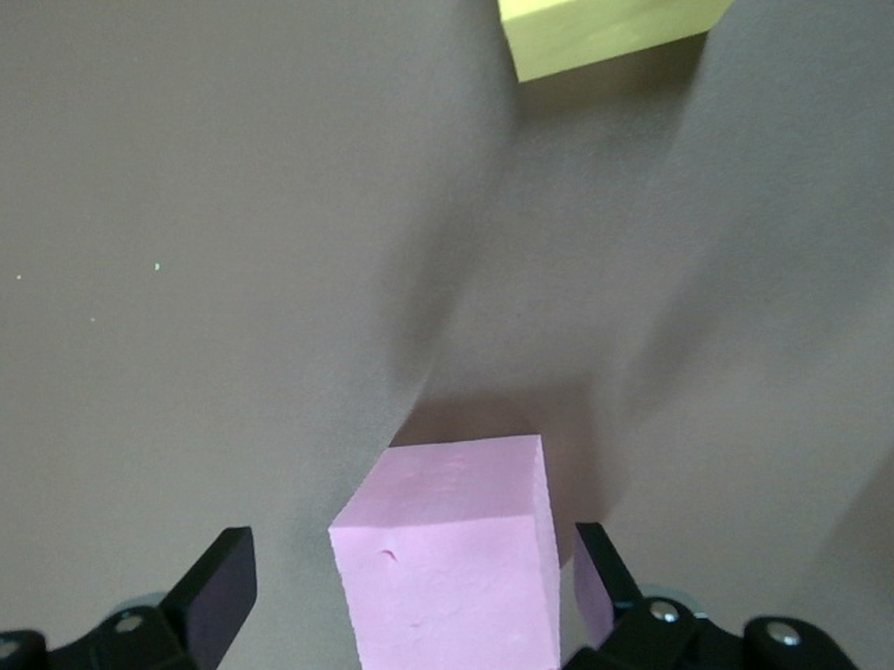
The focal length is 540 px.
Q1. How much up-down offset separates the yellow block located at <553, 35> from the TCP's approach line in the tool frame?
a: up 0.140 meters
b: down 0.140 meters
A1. a

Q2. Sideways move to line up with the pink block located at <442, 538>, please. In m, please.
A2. right 0.008 meters

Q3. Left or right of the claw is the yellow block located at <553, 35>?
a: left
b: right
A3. b

